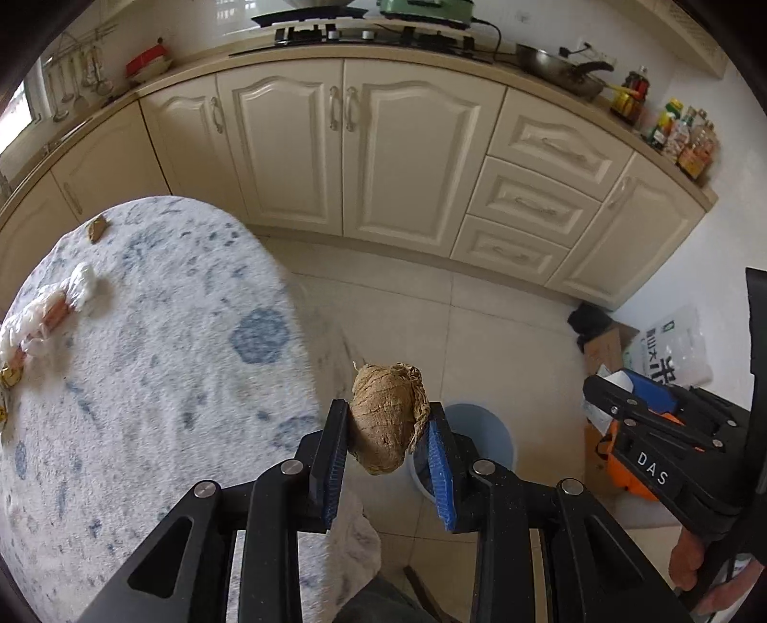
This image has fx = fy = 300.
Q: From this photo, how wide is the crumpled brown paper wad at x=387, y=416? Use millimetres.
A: 29 mm
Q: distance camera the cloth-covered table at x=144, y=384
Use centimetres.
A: 16.6 cm
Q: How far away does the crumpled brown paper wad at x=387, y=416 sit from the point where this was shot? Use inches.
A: 4.2 in
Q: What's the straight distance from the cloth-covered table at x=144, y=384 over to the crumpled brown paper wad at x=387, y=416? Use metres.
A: 0.188 m
